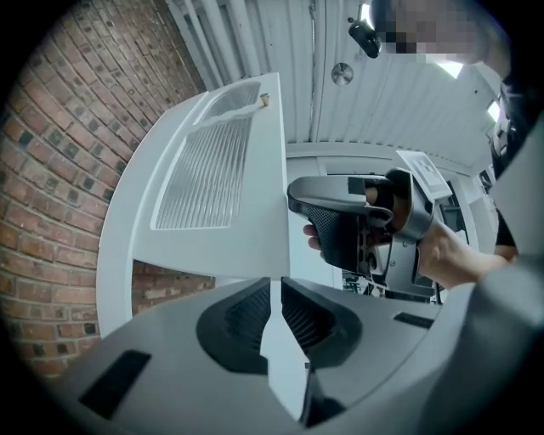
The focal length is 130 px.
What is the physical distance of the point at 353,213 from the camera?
4.42 inches

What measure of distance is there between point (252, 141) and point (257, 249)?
0.155 m

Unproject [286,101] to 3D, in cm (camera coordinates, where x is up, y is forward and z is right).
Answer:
(132.8, 119.4, 13.3)

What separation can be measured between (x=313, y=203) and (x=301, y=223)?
1.342 metres

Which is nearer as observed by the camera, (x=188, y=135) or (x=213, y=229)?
(x=213, y=229)

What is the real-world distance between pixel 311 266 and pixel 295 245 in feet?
0.932

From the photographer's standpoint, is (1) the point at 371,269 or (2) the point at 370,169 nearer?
(1) the point at 371,269

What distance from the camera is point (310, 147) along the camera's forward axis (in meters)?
1.718

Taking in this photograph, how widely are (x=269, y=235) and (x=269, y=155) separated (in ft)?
0.353

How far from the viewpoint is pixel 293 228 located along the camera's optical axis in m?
1.422

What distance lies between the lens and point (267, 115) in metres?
0.203

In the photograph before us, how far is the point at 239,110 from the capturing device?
24.4 centimetres

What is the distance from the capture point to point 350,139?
1634 mm

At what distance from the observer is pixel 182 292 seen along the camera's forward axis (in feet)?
1.871

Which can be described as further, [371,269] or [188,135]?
[188,135]

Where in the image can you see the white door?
(213,196)

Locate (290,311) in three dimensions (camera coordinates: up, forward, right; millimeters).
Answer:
(-75, 87, 12)

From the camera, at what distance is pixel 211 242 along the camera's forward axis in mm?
139
